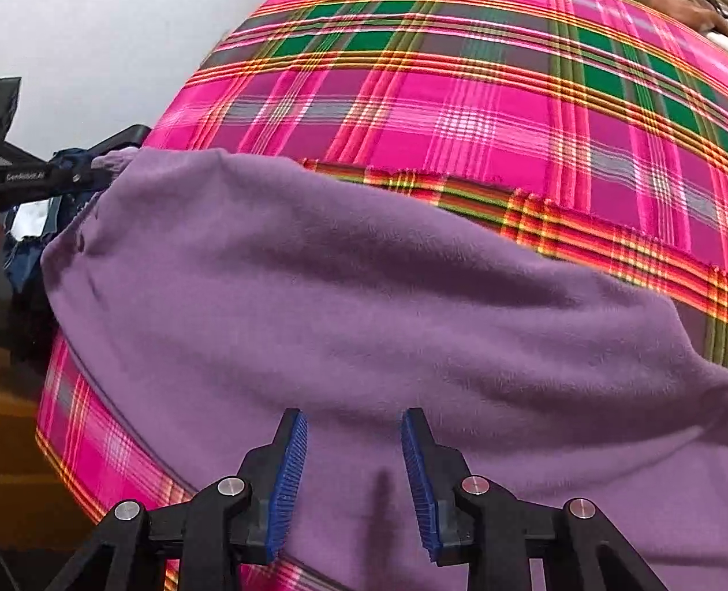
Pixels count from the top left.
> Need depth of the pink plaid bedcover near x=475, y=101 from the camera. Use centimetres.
About 23.2 cm.
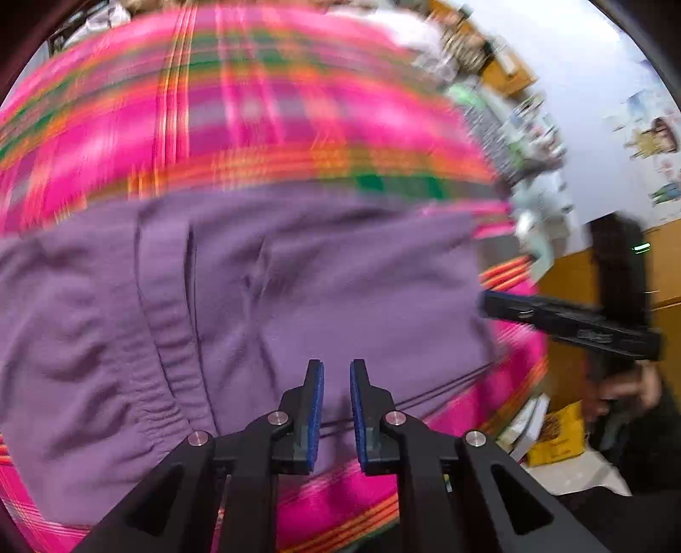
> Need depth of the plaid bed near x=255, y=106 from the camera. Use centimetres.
About 17.4 cm.
